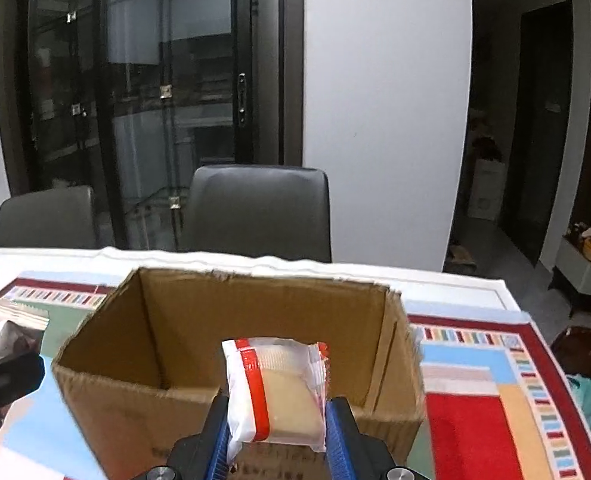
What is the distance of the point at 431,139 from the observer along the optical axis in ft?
4.088

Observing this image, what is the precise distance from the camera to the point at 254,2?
122.3 cm

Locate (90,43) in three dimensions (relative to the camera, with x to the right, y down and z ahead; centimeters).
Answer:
(-92.2, -97.8, 135.7)

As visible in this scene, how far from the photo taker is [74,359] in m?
0.212

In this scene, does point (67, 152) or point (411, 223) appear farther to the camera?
point (67, 152)

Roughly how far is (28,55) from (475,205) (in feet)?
11.845

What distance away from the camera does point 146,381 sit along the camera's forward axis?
0.322m

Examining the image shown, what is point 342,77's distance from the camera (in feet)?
3.965

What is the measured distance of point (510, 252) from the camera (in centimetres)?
260.9

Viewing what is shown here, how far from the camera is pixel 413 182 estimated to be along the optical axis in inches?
51.93

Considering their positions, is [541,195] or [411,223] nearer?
[411,223]

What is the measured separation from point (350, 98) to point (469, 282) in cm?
84.6

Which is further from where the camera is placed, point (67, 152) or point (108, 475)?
point (67, 152)

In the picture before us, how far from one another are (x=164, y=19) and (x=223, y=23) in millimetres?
267

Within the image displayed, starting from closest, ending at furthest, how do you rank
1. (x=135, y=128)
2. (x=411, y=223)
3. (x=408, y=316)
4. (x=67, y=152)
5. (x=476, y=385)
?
1. (x=476, y=385)
2. (x=408, y=316)
3. (x=411, y=223)
4. (x=135, y=128)
5. (x=67, y=152)

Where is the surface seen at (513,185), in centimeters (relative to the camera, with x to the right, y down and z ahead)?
(197.4, -57.8, 293.3)

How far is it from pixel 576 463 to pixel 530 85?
130.50 inches

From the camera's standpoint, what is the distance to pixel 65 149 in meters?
1.610

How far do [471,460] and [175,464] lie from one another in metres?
0.329

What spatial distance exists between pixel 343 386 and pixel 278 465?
16.1cm

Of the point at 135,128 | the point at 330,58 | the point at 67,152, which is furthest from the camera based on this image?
the point at 67,152

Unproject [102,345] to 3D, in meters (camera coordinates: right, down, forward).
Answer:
(-0.152, 0.078, 0.252)

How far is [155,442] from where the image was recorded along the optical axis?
194 millimetres
